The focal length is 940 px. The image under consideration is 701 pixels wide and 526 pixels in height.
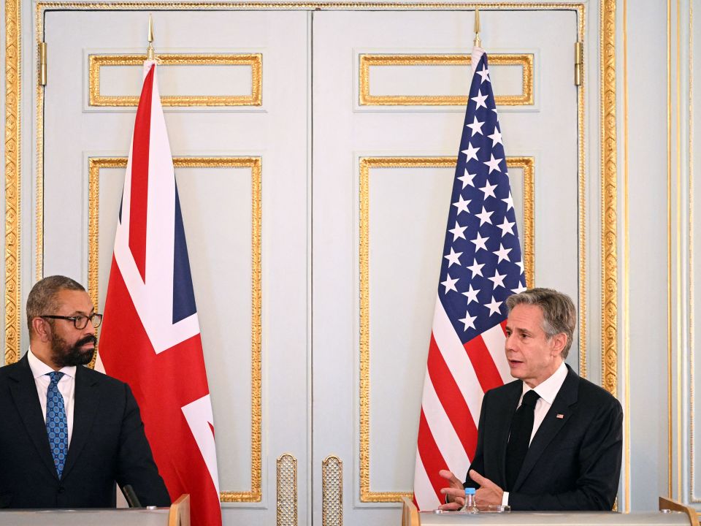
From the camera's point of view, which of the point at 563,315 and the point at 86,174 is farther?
the point at 86,174

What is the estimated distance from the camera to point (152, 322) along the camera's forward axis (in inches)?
158

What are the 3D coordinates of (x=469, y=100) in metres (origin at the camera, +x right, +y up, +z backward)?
(0.53, 0.73, -4.25)

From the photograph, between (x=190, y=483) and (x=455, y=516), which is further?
(x=190, y=483)

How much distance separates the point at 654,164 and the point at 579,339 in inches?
34.1

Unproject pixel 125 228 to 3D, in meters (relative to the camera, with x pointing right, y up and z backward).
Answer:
(-0.99, 0.15, -4.07)

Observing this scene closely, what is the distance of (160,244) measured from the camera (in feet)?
13.3

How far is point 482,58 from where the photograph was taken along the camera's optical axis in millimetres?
4233

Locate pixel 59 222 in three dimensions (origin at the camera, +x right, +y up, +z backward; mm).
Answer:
(-1328, 185, -4231)

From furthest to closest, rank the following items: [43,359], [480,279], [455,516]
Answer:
[480,279] → [43,359] → [455,516]

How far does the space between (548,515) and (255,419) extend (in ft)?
6.03

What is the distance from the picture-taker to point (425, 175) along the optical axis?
4355 millimetres

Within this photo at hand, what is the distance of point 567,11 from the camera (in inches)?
173

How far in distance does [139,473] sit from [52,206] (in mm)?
1418

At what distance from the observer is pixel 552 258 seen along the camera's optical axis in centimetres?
435

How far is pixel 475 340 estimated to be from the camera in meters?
4.13

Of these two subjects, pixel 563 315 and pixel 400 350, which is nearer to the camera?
pixel 563 315

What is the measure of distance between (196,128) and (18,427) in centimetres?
161

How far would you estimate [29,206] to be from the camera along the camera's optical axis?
4.21 metres

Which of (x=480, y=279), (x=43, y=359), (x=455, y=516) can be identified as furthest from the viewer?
(x=480, y=279)

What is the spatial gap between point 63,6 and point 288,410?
6.99 feet

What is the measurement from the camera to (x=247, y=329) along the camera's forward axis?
168 inches

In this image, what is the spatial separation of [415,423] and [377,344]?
15.8 inches
